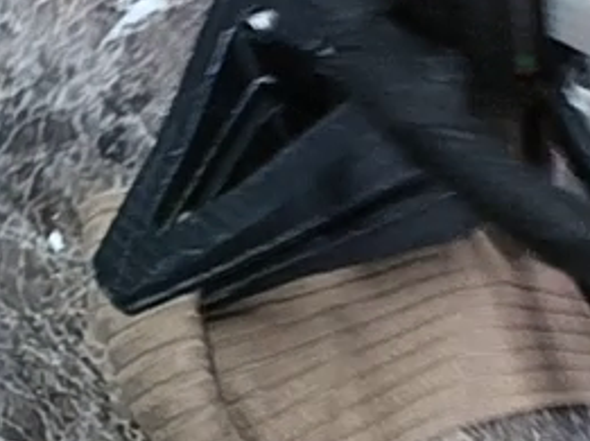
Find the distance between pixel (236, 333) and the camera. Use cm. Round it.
17cm
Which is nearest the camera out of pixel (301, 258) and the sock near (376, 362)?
Pixel (301, 258)
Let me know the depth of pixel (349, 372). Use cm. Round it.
18cm
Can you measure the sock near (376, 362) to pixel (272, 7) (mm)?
87mm
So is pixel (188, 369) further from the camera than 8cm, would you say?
Yes
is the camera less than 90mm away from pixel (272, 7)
No
